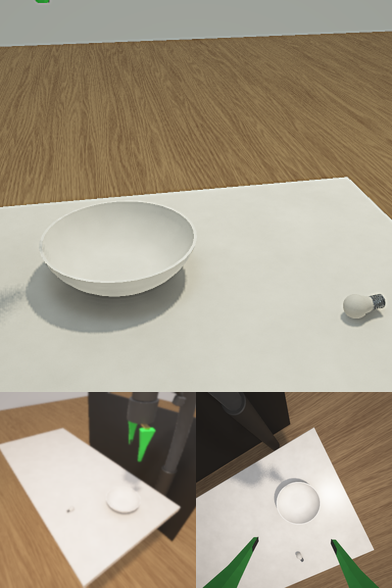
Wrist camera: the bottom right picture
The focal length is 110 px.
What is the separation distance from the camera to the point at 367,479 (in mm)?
1056

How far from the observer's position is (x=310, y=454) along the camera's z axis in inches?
16.34

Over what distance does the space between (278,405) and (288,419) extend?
0.232 m

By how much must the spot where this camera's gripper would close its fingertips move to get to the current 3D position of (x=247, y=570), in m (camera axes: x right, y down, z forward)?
(-0.218, 0.298, 0.347)

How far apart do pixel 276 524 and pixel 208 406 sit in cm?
55.8

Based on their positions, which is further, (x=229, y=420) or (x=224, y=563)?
(x=229, y=420)

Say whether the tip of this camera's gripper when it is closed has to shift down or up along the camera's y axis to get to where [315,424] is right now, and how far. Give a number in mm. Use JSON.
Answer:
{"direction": "up", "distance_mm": 667}

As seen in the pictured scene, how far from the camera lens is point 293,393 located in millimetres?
961

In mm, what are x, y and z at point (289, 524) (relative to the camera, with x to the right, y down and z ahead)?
(-18, 147, 467)

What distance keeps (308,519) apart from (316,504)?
65mm

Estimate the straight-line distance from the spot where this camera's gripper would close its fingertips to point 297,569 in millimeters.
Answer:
438

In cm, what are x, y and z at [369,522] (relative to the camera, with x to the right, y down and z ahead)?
(77.0, 33.4, 112.7)

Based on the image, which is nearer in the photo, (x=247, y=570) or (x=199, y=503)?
(x=199, y=503)

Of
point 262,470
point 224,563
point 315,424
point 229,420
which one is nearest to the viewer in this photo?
point 262,470

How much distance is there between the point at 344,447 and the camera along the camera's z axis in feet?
3.335

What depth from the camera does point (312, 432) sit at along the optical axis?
1.318ft

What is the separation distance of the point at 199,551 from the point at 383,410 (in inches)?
63.35

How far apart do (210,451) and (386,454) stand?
4.711ft

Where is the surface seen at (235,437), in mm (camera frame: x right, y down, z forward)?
(-403, -355, 754)

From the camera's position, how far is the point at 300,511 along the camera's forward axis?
449mm

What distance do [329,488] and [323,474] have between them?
6.2cm

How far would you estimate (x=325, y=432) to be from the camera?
1002 millimetres

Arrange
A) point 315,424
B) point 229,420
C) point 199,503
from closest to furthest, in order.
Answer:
point 199,503
point 229,420
point 315,424

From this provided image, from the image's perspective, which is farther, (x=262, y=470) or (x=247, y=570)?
(x=247, y=570)

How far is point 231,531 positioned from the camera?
1.588 ft

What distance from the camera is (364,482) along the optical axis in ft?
3.484
